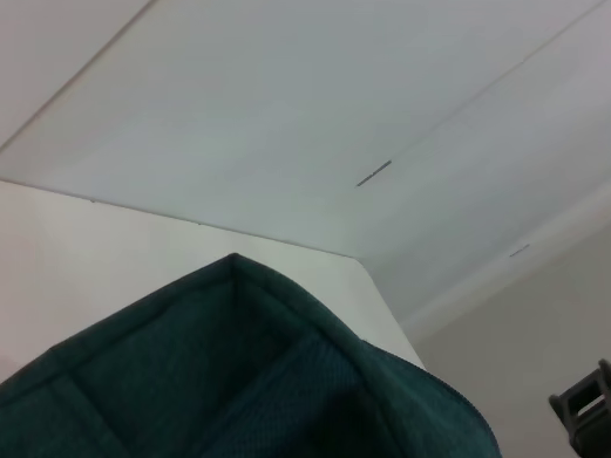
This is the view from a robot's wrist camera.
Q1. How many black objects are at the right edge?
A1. One

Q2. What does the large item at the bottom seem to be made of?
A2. Fabric

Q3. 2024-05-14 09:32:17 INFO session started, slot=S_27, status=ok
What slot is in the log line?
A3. S_27

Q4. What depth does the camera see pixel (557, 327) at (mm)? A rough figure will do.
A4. The camera sees pixel (557, 327) at a depth of 1539 mm.

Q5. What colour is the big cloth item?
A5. Dark green

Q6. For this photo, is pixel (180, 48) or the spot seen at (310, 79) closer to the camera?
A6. Of pixel (180, 48) and the spot seen at (310, 79), nearest the camera position is pixel (180, 48).

